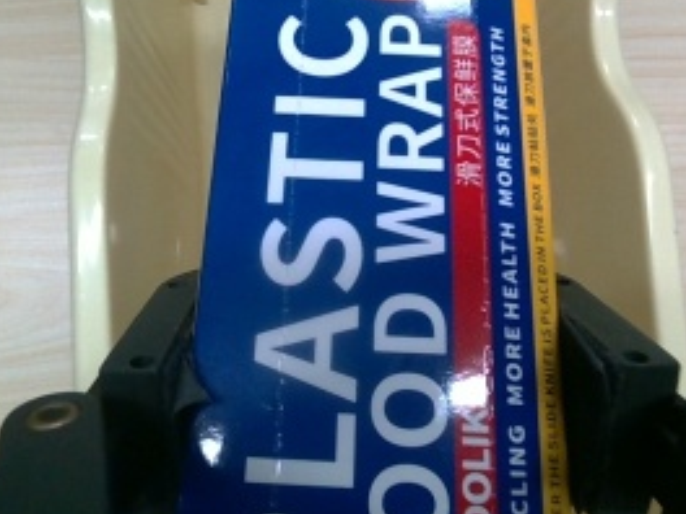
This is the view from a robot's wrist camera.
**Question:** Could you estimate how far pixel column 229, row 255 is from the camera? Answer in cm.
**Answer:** 8.2 centimetres

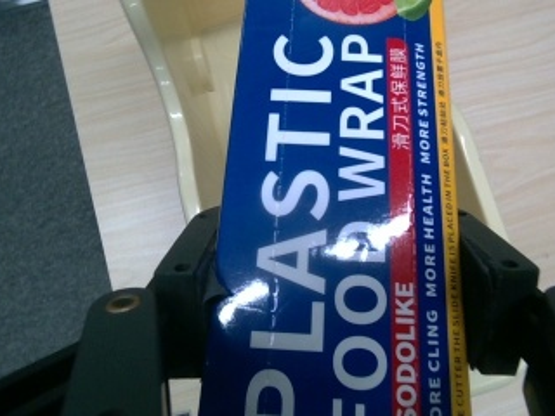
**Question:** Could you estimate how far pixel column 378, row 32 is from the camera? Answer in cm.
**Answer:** 9.4 centimetres

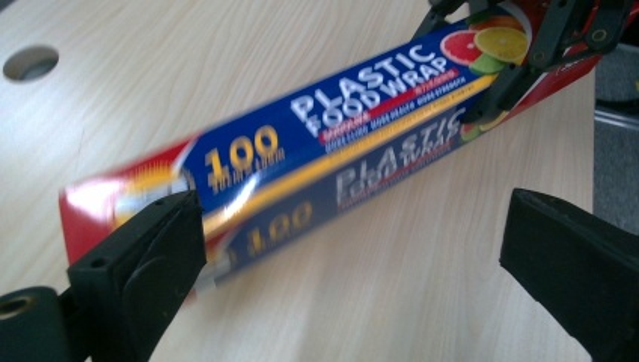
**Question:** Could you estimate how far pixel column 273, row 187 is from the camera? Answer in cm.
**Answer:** 14.5 centimetres

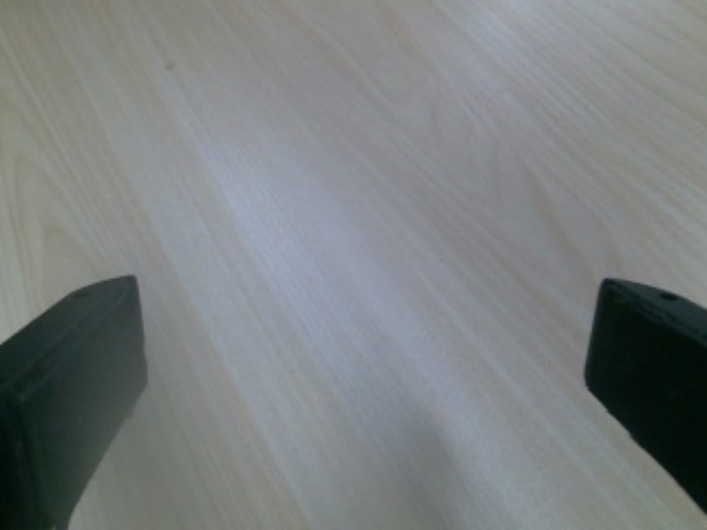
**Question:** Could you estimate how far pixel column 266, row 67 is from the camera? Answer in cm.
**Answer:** 23.3 centimetres

